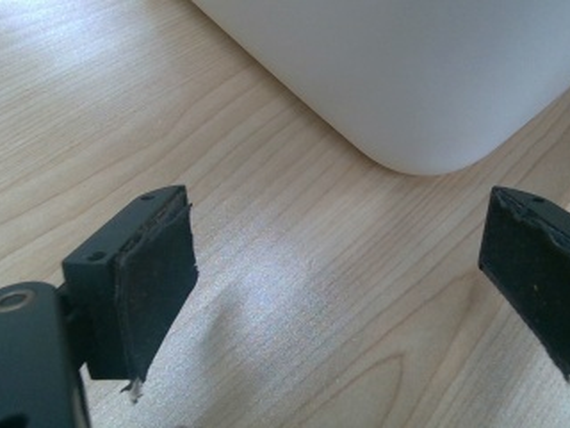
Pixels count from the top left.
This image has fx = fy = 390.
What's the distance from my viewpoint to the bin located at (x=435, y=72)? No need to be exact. 0.10 m.
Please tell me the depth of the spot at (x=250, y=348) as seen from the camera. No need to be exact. 0.12 m.
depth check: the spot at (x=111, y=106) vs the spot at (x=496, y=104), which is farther The spot at (x=111, y=106).
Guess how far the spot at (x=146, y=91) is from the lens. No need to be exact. 0.17 m.
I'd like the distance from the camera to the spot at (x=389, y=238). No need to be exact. 0.14 m.
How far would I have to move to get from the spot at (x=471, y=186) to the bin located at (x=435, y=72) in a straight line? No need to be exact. 0.06 m.
